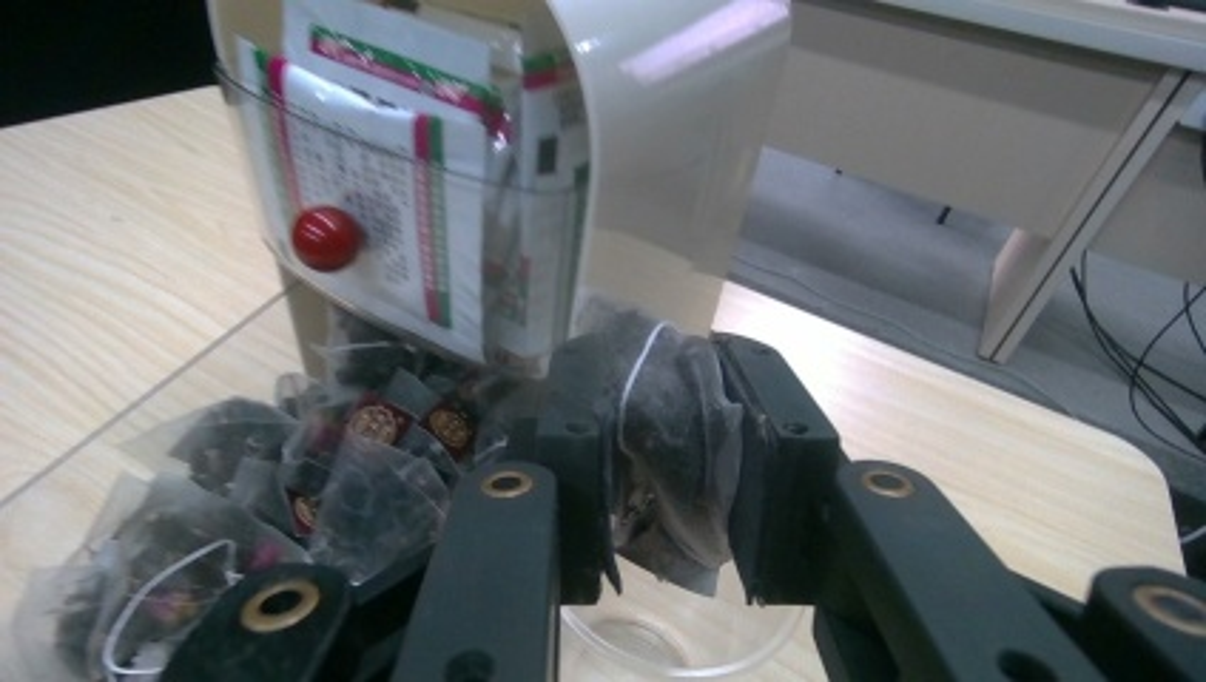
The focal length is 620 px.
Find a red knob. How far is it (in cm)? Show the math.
Position in the image: (325, 225)
Opposite edges: (294, 238), (359, 238)
Size in the image = 359 − 294 = 65 px
Actual size ≈ 1.6 cm
Distance from the camera = focal length × actual size ÷ size in the image = 620 × 1.6 ÷ 65 = 15.3 cm
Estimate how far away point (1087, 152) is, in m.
1.202
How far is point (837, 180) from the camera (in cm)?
211.3
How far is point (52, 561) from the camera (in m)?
0.184
